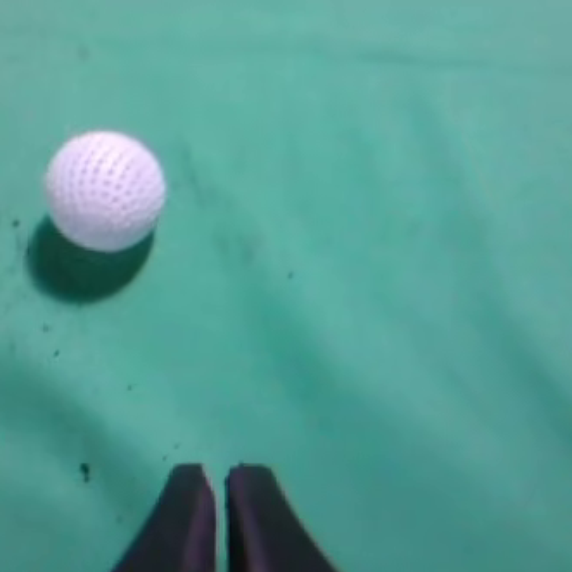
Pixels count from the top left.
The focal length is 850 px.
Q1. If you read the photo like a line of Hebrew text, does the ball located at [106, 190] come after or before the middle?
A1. after

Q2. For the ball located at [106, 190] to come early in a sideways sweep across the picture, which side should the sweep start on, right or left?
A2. left

